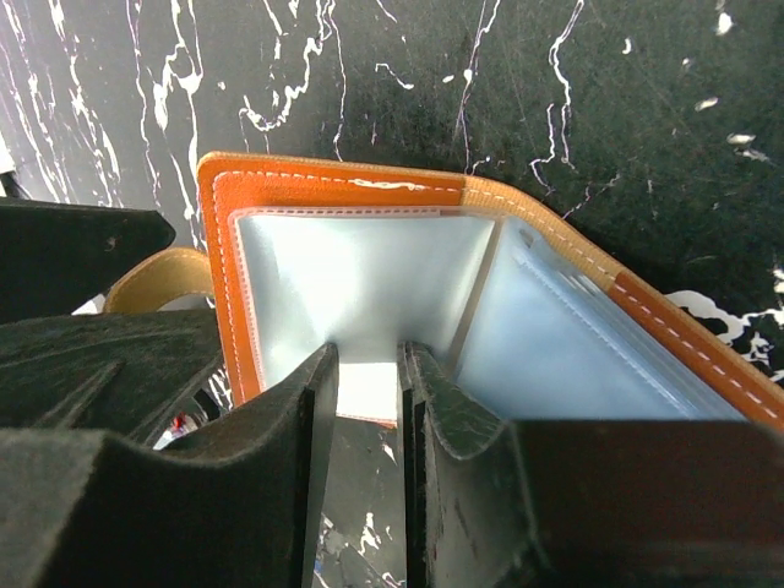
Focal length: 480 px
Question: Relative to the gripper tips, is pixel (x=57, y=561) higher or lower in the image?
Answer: lower

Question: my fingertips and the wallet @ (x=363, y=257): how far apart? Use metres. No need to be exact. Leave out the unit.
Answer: 0.04

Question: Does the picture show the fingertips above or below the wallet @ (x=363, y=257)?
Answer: below

